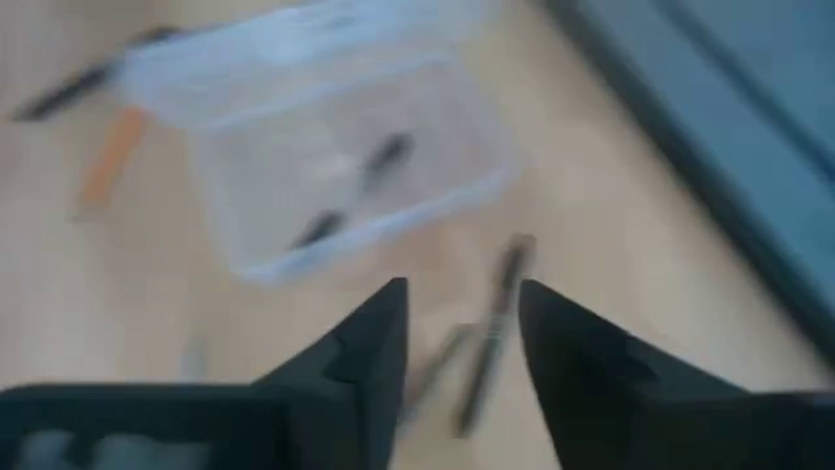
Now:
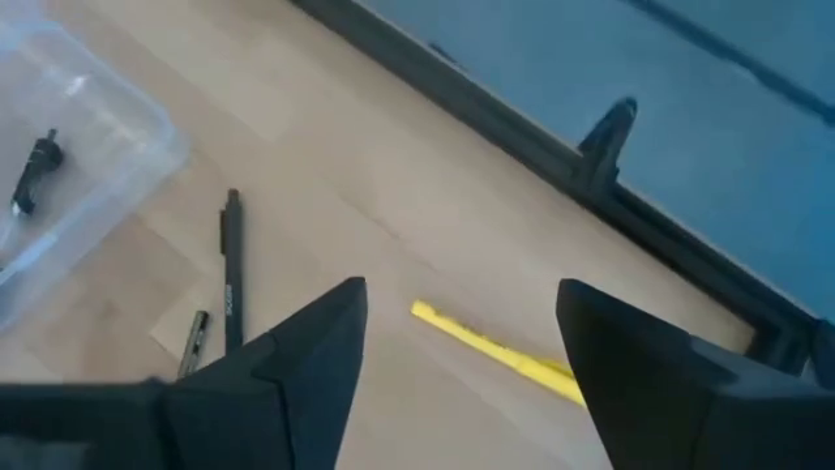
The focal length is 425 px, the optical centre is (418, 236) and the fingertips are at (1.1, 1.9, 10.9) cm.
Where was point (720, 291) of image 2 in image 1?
out of view
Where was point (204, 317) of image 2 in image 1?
[463, 331]
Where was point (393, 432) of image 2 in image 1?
out of view
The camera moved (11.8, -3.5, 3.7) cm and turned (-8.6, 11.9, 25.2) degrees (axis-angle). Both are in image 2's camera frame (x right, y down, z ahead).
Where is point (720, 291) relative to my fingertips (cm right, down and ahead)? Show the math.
Match in image 1: out of view, so can't triangulate
Estimated depth: about 28.7 cm
Right of the camera: about 20.7 cm
Down from the camera: about 3.8 cm
From the fingertips = (right, down, depth) - fingertips = (20.7, 3.8, 28.7) - (1.1, 1.9, 10.9) = (19.6, 1.9, 17.8) cm
Is that point where the fingertips would close? no
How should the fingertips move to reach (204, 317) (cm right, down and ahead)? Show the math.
Match in image 1: (463, 331)
Lens distortion: small
Without the rotation = (463, 331) rotated by (8.6, -11.9, -25.2) degrees = (399, 259)
Shift in x = 399 - 204 = 195 px
Pixels from centre = 399 - 418 = -19 px
Depth = (focal length * move right - pixels from centre * move ahead) / shift = (425 * 11.8 - (-19) * 3.7) / 195 = (5015 - (-70.3)) / 195 = 5085.3 / 195 = 26.1 cm
Right of the camera: about -13.3 cm
Down from the camera: about 5.0 cm
From the fingertips = (right, down, depth) - fingertips = (-13.3, 5.0, 26.1) - (1.1, 1.9, 10.9) = (-14.4, 3.1, 15.2) cm
Is that point where the fingertips would close? no
